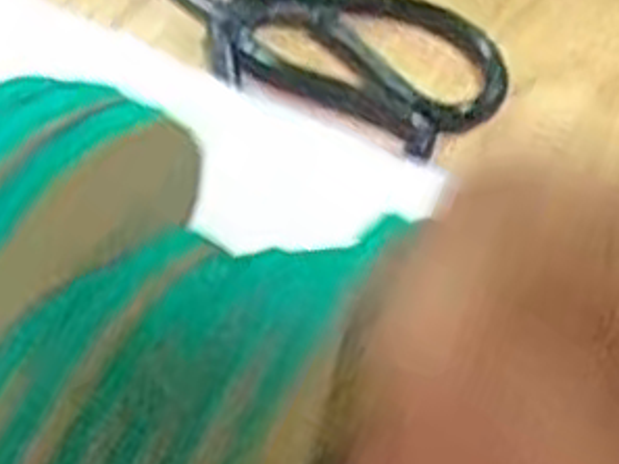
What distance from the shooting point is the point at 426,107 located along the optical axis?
481 mm

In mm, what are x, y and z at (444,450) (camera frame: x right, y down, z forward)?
(16, 26, 159)

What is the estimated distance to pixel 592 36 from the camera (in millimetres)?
507

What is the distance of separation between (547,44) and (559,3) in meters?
0.02

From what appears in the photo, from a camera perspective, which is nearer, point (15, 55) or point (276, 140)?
point (276, 140)

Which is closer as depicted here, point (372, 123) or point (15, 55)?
point (372, 123)

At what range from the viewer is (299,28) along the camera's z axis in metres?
0.52

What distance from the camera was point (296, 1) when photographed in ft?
1.71

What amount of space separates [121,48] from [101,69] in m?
0.01

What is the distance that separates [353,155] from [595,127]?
0.307 feet

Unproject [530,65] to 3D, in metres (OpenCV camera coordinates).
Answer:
(0.082, -0.062, 0.503)

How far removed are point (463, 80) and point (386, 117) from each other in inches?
1.29

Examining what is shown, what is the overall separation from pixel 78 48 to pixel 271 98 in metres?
0.08

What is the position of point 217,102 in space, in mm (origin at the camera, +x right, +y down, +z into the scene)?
(-33, -46, 488)

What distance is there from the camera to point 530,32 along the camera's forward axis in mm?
510

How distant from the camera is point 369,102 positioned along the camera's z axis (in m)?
0.49

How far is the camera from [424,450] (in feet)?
0.53

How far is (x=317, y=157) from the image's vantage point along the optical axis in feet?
1.54

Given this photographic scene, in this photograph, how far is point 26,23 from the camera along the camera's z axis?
53.9cm

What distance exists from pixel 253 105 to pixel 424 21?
7.6 cm
